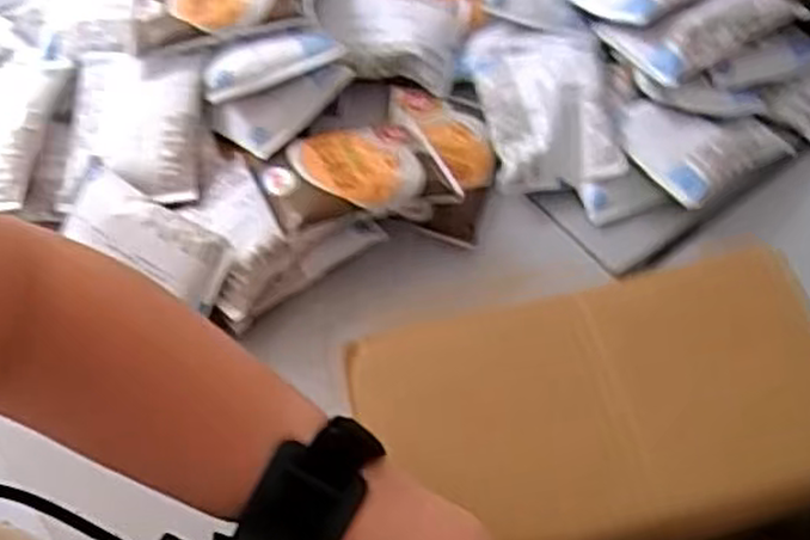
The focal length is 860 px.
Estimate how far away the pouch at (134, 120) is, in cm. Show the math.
Edge pixels: (161, 55), (161, 203)
Physical size ≈ 10.3 cm
Apparent size = 203 − 55 = 148 px
Distance from the camera = focal length × physical size / apparent size = 860 × 10.3 / 148 = 59.9 cm
